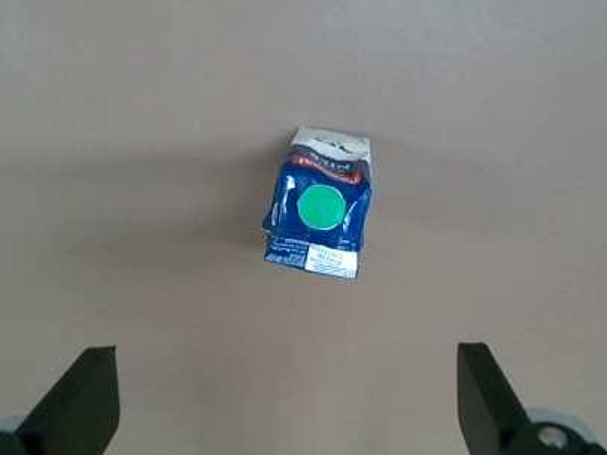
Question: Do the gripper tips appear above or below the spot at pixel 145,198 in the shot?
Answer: In the shot, the gripper tips are below the spot at pixel 145,198.

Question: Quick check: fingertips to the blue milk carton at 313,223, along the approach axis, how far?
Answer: 24.8cm in the pointing direction.

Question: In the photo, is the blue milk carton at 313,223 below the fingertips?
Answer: Nope.

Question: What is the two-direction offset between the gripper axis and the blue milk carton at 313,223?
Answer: Move 0.5cm right and 2.5cm down.

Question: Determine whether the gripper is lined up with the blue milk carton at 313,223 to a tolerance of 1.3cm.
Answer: nope

